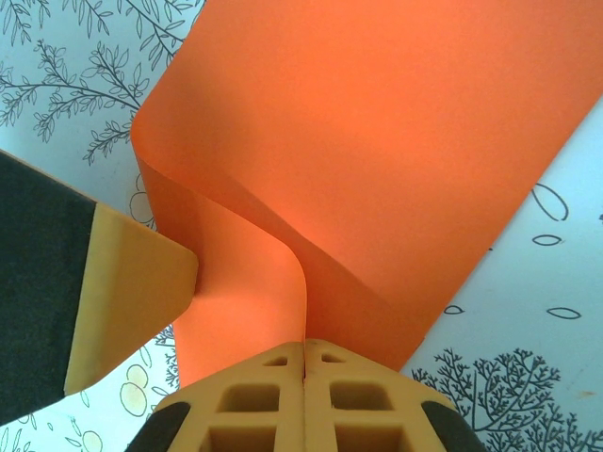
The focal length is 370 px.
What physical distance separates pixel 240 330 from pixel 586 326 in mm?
79

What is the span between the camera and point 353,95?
0.09 meters

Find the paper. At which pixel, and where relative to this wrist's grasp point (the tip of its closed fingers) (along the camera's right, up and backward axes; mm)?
[377, 132], offset (17, 57, 4)

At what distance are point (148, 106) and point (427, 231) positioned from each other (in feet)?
0.29

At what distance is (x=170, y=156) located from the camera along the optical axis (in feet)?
0.35

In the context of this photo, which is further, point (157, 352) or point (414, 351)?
point (157, 352)

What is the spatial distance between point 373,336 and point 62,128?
4.76 inches

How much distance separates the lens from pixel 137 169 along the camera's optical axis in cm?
11.4

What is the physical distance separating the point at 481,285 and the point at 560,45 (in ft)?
0.17

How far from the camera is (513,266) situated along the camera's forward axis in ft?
0.26

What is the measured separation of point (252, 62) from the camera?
100 millimetres

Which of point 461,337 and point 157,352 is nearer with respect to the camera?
point 461,337

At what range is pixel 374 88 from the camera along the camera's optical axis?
0.09m

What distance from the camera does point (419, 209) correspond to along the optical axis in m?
0.09

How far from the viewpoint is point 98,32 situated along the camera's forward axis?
12.0cm

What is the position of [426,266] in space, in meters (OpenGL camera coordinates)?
(0.028, -0.009, -0.085)

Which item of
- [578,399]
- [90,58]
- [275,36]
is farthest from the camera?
[90,58]

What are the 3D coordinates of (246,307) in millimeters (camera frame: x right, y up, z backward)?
(-15, -22, -99)
